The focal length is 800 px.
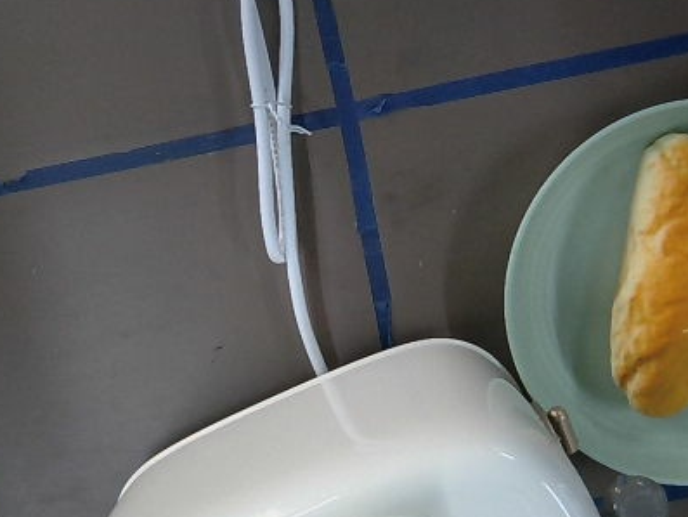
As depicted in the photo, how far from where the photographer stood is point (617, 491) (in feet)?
1.002

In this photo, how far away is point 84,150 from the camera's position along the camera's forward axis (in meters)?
0.429

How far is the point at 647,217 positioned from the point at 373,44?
0.164 m

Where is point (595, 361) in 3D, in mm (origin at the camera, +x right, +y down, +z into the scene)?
(136, 56, 433)

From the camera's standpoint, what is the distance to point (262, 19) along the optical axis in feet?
1.371

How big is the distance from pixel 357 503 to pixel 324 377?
146mm

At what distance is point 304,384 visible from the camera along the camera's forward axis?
1.404ft

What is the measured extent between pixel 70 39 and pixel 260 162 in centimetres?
12.3

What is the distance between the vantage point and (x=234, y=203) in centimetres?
43.1

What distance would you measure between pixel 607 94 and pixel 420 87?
98mm

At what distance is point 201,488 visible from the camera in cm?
34.8

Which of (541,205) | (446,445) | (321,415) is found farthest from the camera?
(541,205)

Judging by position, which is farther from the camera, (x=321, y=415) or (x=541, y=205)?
(x=541, y=205)

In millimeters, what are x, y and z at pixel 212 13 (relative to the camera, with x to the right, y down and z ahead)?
(-68, -128, 419)

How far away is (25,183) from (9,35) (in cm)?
7.7

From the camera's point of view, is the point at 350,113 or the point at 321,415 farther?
the point at 350,113

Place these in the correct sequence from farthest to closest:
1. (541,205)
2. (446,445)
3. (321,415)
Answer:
1. (541,205)
2. (321,415)
3. (446,445)

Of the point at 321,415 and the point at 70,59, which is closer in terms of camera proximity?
the point at 321,415

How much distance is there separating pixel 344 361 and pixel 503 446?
0.162 m

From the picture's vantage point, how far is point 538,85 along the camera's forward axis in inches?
16.60

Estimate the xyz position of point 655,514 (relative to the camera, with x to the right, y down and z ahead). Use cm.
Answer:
(11.8, 9.7, 30.1)

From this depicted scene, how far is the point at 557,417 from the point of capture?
392mm

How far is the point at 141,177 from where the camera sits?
0.431 metres
